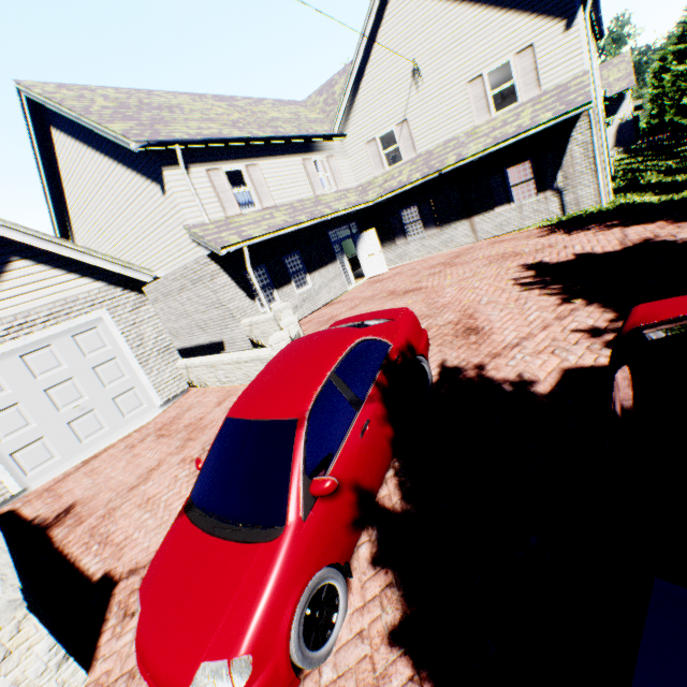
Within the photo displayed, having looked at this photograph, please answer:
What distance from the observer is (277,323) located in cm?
1095

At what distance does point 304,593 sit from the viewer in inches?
111

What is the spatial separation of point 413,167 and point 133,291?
41.1ft

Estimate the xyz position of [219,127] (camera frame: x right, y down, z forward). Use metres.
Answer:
(-4.67, -8.15, 12.95)

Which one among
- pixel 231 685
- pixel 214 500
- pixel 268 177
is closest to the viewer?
pixel 231 685

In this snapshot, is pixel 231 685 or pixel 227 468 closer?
pixel 231 685

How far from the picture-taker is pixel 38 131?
43.6 ft

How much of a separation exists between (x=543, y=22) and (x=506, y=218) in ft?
20.8

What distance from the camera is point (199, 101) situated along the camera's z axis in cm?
1592

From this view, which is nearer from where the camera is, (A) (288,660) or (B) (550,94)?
(A) (288,660)

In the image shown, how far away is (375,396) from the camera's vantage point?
4.00 m

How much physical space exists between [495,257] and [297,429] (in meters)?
9.63

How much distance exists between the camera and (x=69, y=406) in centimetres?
836

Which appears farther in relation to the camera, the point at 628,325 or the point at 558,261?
the point at 558,261

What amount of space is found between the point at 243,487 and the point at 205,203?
1078cm

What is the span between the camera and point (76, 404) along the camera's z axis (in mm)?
8469

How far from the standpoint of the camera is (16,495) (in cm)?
757

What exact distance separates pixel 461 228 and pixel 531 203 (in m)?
2.99

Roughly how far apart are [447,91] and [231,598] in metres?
17.4

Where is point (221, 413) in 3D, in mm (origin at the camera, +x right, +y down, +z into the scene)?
(-2723, 1571, 7676)

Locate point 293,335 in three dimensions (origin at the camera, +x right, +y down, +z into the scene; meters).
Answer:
(-1.14, -0.18, 7.87)

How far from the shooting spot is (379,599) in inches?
123

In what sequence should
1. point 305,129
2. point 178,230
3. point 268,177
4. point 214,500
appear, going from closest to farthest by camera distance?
point 214,500 < point 178,230 < point 268,177 < point 305,129
